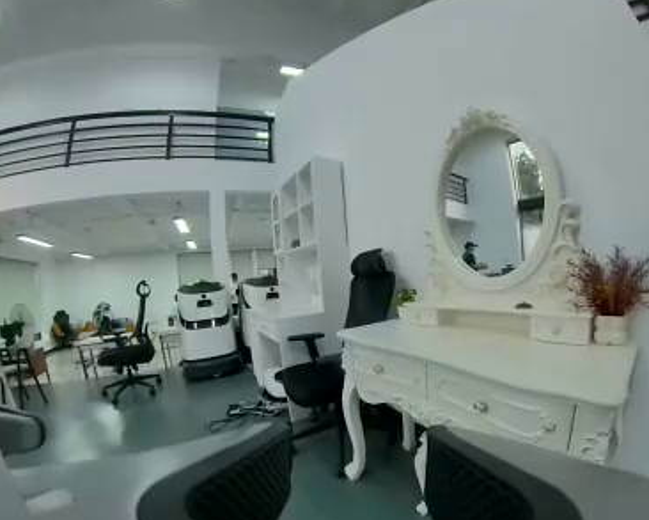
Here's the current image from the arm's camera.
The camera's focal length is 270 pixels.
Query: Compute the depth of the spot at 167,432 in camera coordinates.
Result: Around 158.4 centimeters.
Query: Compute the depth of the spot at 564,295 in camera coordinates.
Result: Around 62.4 centimeters.
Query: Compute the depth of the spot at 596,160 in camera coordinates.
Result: Around 54.6 centimeters.
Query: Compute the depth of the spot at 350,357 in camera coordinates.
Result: Around 103.1 centimeters.
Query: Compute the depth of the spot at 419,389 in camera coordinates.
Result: Around 70.4 centimeters.
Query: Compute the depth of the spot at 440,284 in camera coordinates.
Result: Around 108.8 centimeters.
